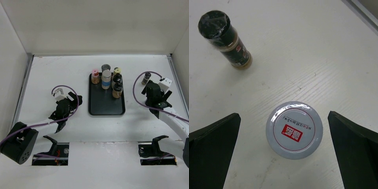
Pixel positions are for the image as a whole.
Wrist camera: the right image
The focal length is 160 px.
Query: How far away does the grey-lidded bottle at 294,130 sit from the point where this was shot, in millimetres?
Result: 169mm
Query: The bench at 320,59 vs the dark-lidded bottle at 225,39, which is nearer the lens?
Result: the dark-lidded bottle
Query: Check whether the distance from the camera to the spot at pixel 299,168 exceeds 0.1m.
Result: yes
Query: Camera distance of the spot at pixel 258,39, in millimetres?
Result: 305mm
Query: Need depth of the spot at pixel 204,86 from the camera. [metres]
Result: 0.29m
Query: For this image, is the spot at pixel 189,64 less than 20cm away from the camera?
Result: no
